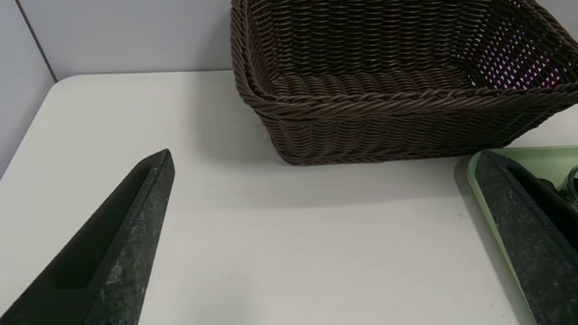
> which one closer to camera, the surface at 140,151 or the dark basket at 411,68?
the surface at 140,151
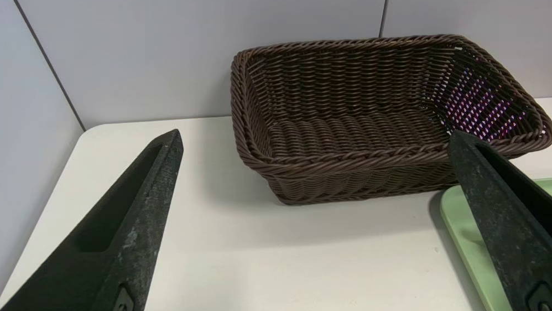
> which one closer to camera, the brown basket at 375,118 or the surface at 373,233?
the surface at 373,233
